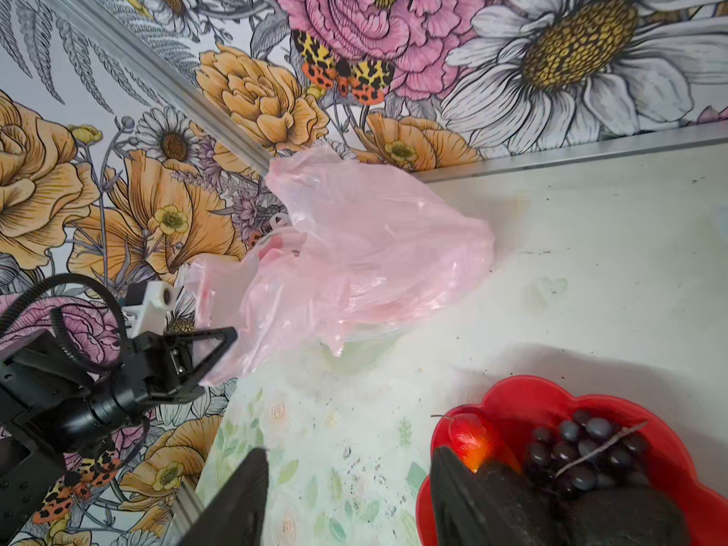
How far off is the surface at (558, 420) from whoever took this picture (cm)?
31.7 centimeters
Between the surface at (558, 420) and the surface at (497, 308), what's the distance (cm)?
14.1 centimeters
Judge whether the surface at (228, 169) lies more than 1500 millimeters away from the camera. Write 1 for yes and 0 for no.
0
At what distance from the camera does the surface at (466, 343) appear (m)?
0.423 meters
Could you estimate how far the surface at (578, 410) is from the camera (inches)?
11.5 inches
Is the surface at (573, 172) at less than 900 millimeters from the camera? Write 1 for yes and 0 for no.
1
